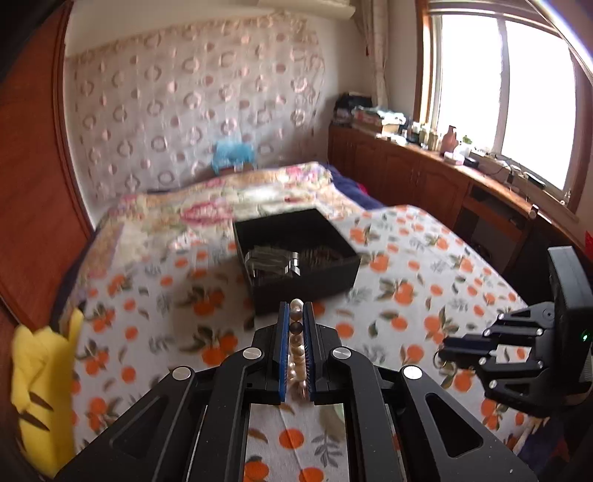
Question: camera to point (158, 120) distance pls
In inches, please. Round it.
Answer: 54in.

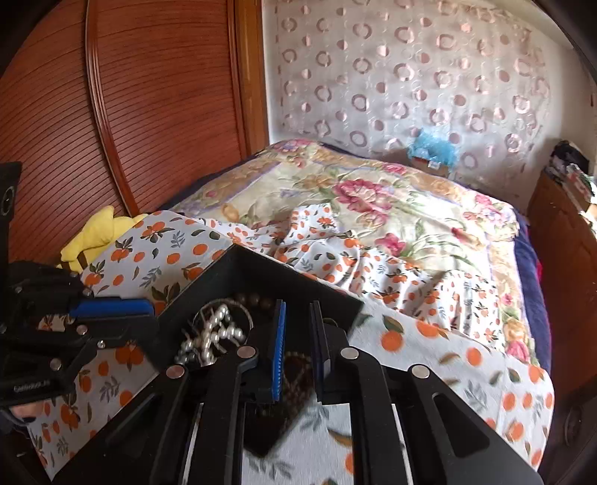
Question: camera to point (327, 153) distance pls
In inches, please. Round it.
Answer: 46in.

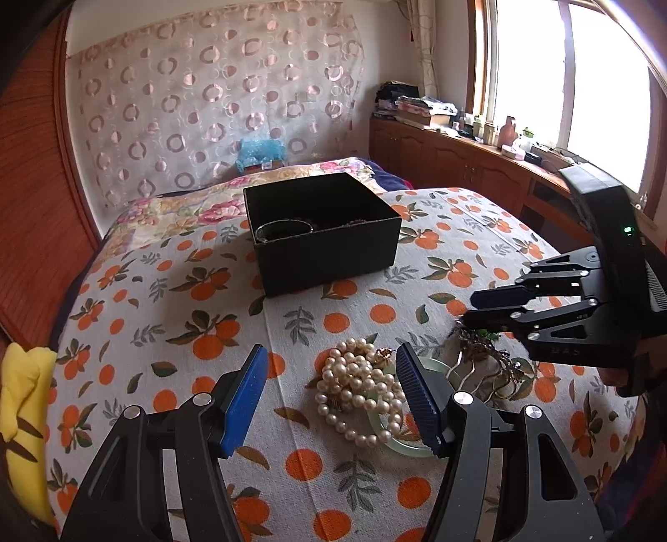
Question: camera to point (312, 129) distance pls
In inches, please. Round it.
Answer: 70in.

